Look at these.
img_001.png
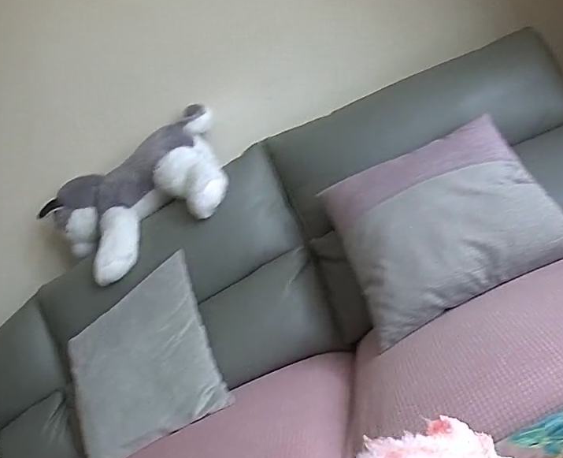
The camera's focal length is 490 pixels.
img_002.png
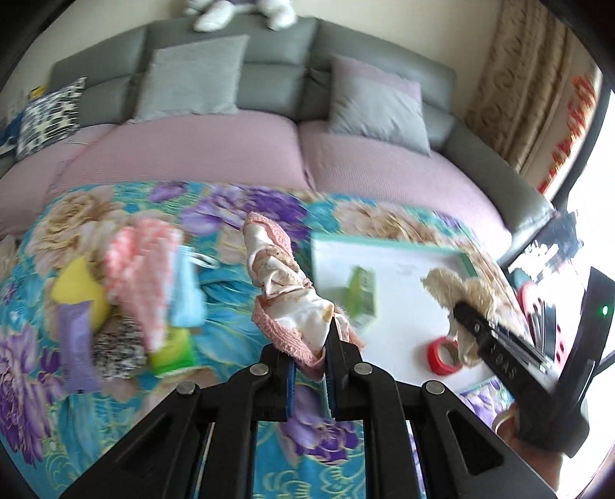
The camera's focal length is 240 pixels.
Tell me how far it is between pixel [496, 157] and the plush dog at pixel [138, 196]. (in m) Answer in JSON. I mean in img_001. {"result_m": 0.88}
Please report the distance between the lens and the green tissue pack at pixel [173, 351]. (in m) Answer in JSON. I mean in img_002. {"result_m": 0.19}
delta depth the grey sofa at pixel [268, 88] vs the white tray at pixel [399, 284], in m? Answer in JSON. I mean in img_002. {"result_m": 0.39}
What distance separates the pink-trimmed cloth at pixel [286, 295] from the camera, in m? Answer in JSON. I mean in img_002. {"result_m": 0.09}
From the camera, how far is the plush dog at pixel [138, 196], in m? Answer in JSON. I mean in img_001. {"result_m": 1.27}
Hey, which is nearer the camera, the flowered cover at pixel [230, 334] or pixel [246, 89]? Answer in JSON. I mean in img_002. {"result": "flowered cover at pixel [230, 334]"}
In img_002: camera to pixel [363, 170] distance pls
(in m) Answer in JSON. {"result_m": 0.55}
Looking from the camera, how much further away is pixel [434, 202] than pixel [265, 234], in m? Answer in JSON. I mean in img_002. {"result_m": 0.43}
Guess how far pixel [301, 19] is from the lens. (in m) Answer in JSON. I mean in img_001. {"result_m": 1.38}
